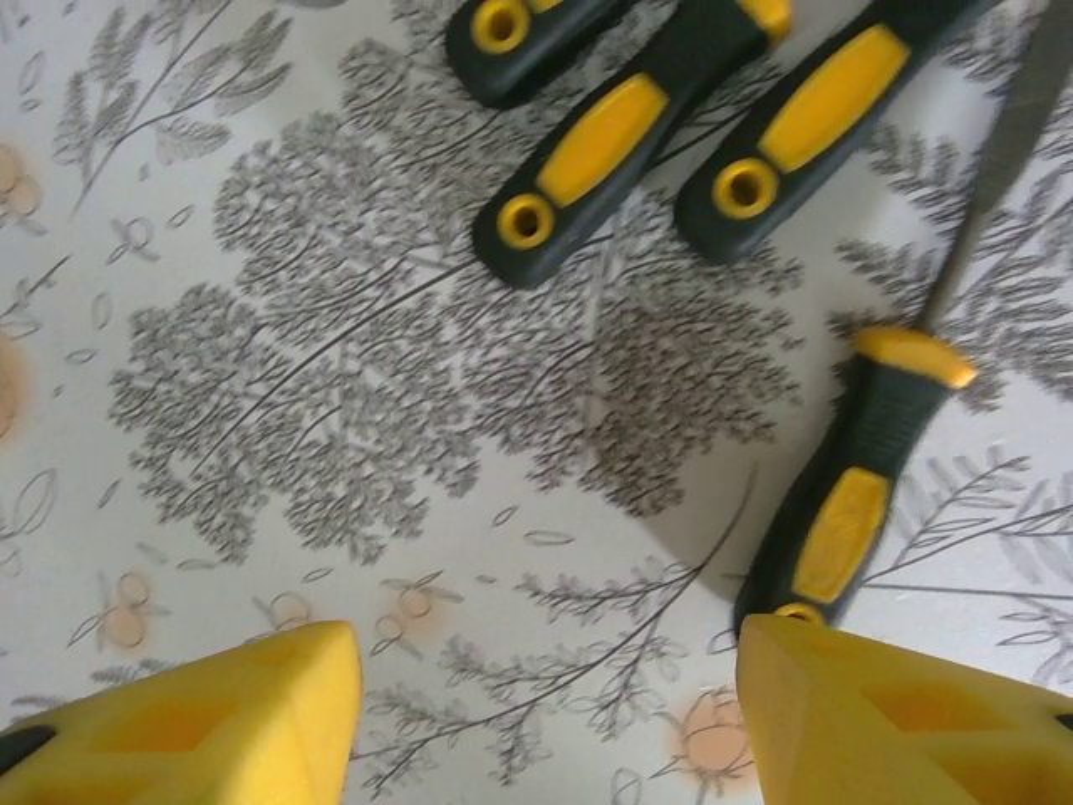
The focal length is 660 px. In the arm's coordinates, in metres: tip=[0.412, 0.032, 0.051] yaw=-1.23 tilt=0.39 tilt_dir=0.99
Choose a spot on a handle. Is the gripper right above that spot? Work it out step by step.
Handle: pixel (817, 116)
Where the gripper would land: (591, 561)
Error right in the picture ≈ 0.036 m
Error up in the picture ≈ 0.075 m
Picture right, in the arm's axes = (cos(yaw), sin(yaw)) = (cos(-1.23), sin(-1.23)) = (0.334, -0.942)
Picture up, in the arm's axes = (-sin(yaw), cos(yaw)) = (0.942, 0.334)
Move = error right × picture right + error up × picture up = 0.036 × (0.334, -0.942) + 0.075 × (0.942, 0.334) = (0.083, -0.009) m
New position = tip + move = (0.412, 0.032) + (0.083, -0.009) = (0.495, 0.023) m
Length of the move = √(0.083² + (-0.009)²) = 0.083 m
Lined up (within 0.02 m)? 0.083 ≥ 0.02, so no
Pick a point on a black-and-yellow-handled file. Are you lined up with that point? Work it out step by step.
Black-and-yellow-handled file: pixel (587, 166)
Where the gripper would land: (591, 561)
Error right in the picture ≈ 0.003 m
Error up in the picture ≈ 0.070 m
Picture right, in the arm's axes = (cos(yaw), sin(yaw)) = (cos(-1.23), sin(-1.23)) = (0.334, -0.942)
Picture up, in the arm's axes = (-sin(yaw), cos(yaw)) = (0.942, 0.334)
Move = error right × picture right + error up × picture up = 0.003 × (0.334, -0.942) + 0.070 × (0.942, 0.334) = (0.067, 0.021) m
New position = tip + move = (0.412, 0.032) + (0.067, 0.021) = (0.479, 0.053) m
Length of the move = √(0.067² + 0.021²) = 0.070 m
Lined up (within 0.02 m)? 0.070 ≥ 0.02, so no
